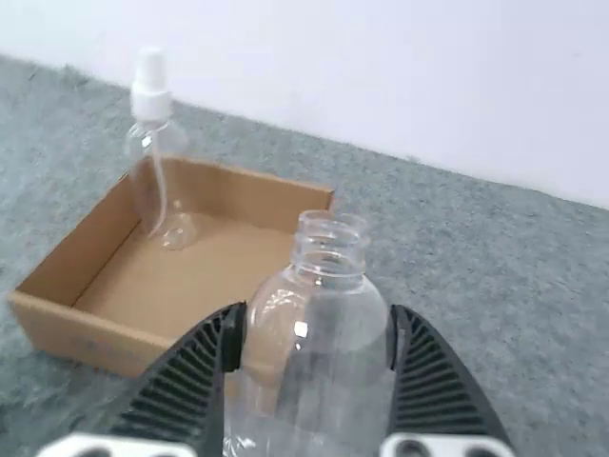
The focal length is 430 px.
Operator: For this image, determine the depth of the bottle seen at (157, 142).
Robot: 280 millimetres
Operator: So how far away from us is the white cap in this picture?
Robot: 258 millimetres
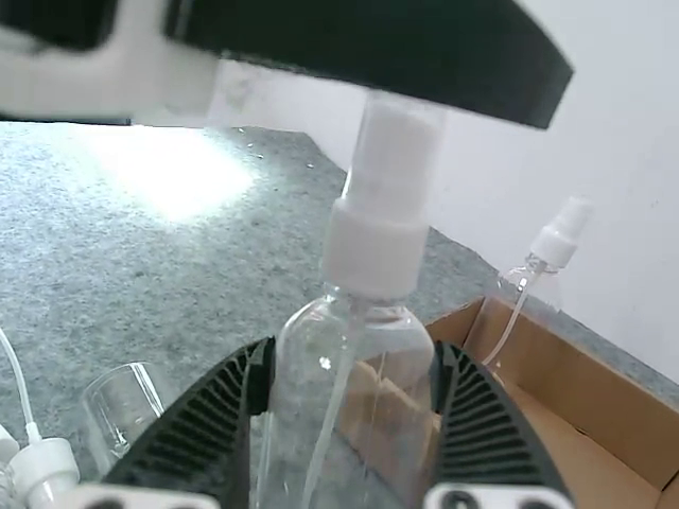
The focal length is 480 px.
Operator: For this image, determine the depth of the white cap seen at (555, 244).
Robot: 275 millimetres
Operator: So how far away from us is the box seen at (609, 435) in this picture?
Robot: 309 millimetres
